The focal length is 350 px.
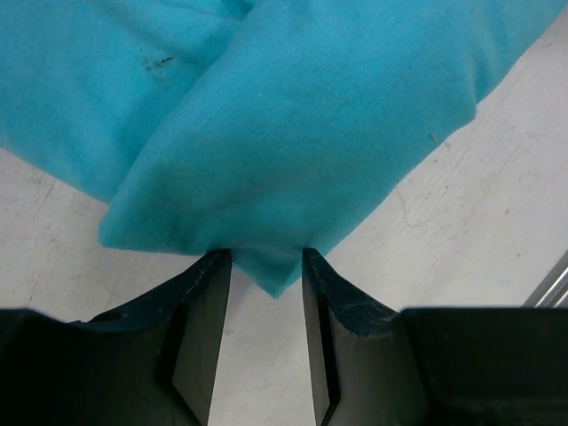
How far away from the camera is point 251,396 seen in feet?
0.702

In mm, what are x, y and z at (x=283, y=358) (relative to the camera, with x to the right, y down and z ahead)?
(4, 85, 208)

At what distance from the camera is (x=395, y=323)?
39mm

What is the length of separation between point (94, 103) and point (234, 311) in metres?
0.119

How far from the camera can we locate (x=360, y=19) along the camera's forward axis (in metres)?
0.093

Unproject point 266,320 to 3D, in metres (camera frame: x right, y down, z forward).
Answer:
(-0.006, 0.058, 0.194)

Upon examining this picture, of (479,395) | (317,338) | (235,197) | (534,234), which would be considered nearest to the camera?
(479,395)

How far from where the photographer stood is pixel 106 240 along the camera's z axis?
12.7 centimetres

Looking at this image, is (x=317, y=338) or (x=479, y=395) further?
(x=317, y=338)

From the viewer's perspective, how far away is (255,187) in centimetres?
11.6

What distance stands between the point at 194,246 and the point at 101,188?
0.045 meters

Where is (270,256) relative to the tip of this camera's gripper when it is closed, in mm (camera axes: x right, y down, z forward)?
(2, 1, 4)

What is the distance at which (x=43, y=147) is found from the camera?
0.132 m

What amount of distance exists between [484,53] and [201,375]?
0.420 ft

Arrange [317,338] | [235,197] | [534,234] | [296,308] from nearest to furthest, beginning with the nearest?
[317,338], [235,197], [296,308], [534,234]

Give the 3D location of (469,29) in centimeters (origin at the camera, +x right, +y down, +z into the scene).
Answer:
(5.5, -5.3, 9.8)

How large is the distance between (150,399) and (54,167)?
0.356 feet

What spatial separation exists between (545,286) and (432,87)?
218mm

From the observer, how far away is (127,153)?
137 mm

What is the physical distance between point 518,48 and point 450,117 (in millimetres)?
30

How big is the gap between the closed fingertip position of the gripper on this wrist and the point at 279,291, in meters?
0.032

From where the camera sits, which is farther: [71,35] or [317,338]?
[71,35]

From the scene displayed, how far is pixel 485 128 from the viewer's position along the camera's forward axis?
0.180 m

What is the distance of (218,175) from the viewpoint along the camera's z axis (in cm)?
10.9

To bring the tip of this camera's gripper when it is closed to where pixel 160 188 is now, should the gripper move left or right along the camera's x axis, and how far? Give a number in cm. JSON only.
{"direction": "left", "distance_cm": 3.2}

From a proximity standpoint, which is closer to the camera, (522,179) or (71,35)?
(71,35)

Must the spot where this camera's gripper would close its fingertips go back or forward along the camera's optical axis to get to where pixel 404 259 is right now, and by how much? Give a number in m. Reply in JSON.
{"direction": "forward", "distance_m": 0.051}
